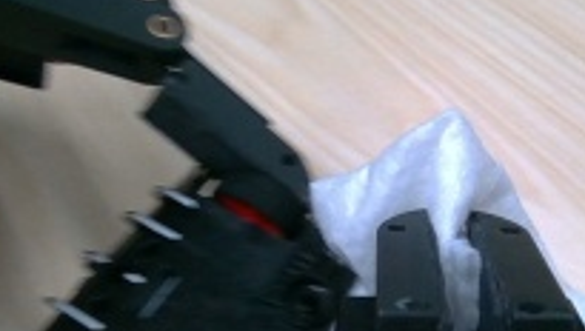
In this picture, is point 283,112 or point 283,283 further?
point 283,112

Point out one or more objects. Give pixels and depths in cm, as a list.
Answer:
- car (166, 303): 12.1 cm

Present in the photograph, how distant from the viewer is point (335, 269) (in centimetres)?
10.5

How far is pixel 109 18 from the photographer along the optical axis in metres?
0.12

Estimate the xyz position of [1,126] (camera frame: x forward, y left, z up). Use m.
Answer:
(0.217, 0.092, 0.012)

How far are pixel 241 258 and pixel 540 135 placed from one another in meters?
0.11

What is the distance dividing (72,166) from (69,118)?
0.073 feet

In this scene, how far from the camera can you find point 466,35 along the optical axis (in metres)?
0.22

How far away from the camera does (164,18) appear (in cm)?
13.0

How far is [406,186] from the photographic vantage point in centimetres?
9.4

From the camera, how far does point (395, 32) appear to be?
0.23 metres

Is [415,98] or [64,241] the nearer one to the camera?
[64,241]

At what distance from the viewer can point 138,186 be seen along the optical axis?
0.632 feet

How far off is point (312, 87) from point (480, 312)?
0.14m

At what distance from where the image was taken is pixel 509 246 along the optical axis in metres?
0.08

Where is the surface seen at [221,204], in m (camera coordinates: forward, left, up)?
(0.133, 0.014, -0.008)

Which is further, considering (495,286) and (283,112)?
(283,112)

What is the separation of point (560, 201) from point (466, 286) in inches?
3.89
